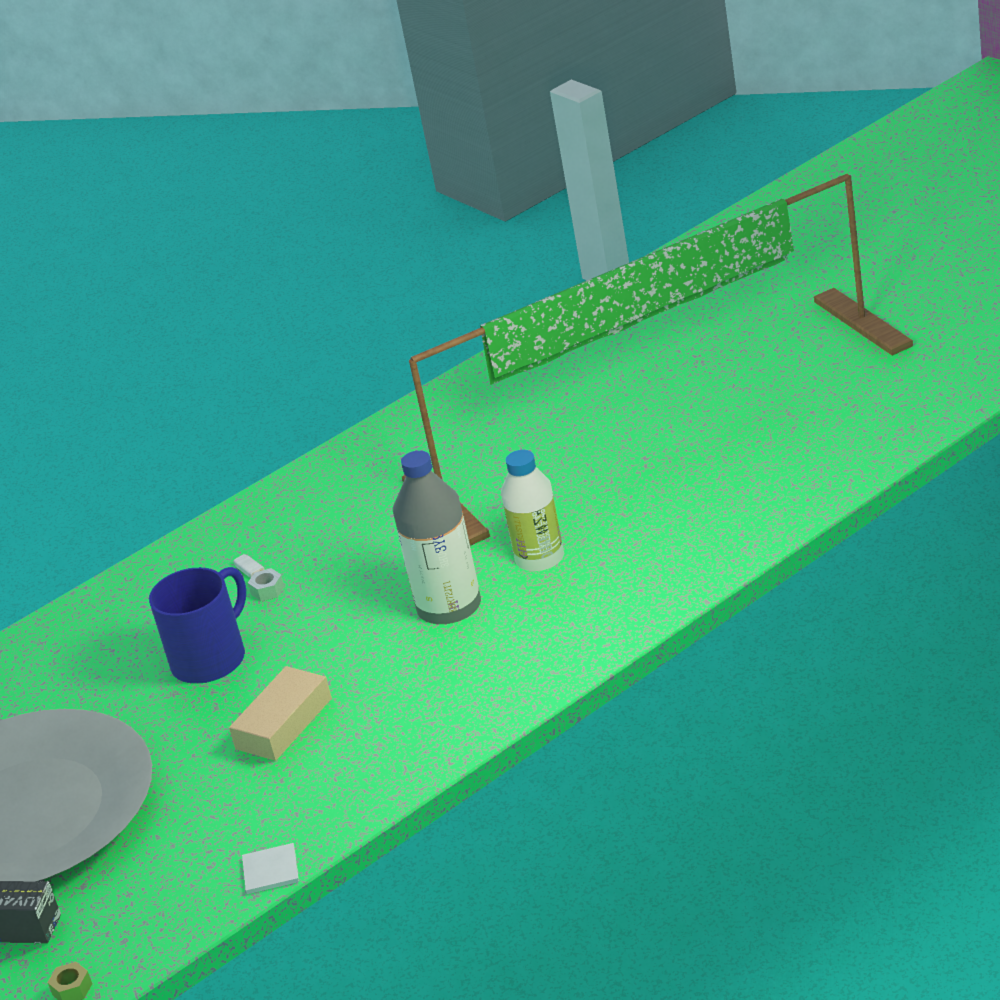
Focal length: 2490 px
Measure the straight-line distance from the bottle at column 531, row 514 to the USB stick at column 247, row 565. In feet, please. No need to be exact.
1
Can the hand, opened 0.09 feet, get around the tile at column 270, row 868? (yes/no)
no
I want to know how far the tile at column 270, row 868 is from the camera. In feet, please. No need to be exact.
8
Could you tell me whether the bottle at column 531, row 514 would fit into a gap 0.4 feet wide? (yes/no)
yes
